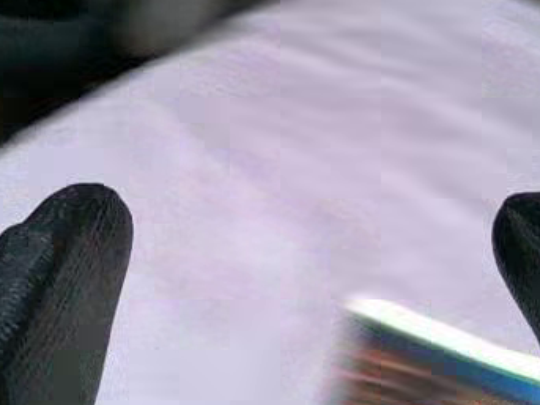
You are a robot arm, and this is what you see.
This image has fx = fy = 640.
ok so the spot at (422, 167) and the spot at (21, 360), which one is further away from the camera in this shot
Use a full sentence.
As for the spot at (422, 167) and the spot at (21, 360), the farther away is the spot at (422, 167).
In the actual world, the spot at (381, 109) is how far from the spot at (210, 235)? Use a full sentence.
The distance separating the spot at (381, 109) and the spot at (210, 235) is roughly 23.7 cm.
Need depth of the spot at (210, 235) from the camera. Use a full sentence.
The distance between the lens and the spot at (210, 235) is 42.0 cm.
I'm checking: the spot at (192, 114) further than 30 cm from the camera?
yes
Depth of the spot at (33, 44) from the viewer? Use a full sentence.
The spot at (33, 44) appears at a camera distance of 82.3 cm.
